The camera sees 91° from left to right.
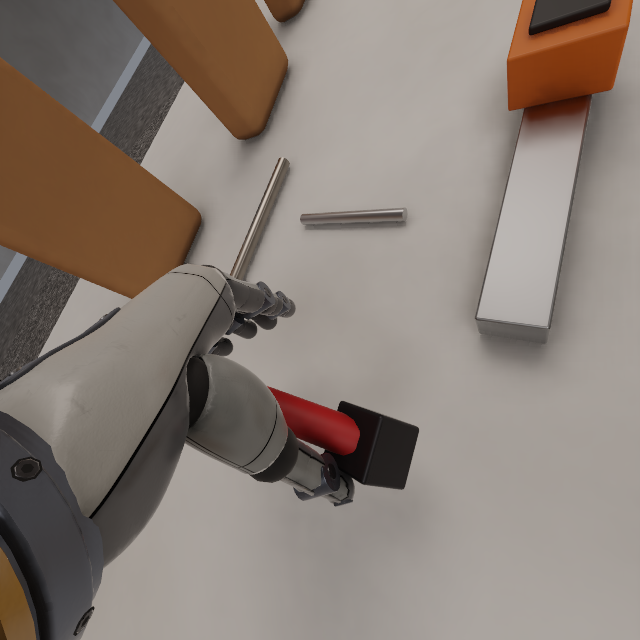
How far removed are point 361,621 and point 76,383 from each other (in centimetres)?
23.4

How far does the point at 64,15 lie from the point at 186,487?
6.947 m

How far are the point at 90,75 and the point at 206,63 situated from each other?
6.404 metres

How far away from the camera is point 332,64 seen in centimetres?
45.0

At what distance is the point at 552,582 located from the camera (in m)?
0.162

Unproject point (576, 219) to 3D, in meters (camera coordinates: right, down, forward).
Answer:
(0.178, -0.070, 0.216)

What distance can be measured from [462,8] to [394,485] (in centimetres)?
49.2

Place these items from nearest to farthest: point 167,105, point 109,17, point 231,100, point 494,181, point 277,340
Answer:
point 494,181
point 277,340
point 231,100
point 167,105
point 109,17

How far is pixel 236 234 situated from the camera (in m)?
0.422

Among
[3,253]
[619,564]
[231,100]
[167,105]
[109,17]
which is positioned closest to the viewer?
[619,564]

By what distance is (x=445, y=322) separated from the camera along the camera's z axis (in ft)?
0.778

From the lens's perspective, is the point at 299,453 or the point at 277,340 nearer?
the point at 299,453

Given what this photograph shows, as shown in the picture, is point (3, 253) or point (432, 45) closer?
point (432, 45)

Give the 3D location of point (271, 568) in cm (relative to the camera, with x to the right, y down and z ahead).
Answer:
(-3.7, 19.0, 23.8)

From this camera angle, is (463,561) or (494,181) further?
(494,181)

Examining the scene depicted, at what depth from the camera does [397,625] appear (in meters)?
0.188

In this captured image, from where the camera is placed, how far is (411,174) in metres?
0.305

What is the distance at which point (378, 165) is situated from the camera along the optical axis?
33.2 cm

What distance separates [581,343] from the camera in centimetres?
19.0

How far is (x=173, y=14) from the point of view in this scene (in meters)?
0.348

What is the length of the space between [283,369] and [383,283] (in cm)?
12.4

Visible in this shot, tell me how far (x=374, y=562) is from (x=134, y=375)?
0.696 ft

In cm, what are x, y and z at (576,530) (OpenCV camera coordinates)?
(13.5, 11.1, 16.4)
